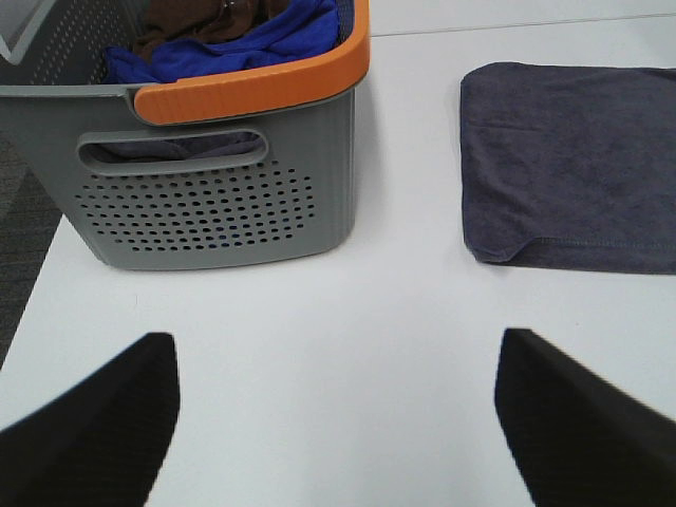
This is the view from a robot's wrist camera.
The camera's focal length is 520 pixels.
fingertips → the grey basket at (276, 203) = 0.276 metres.
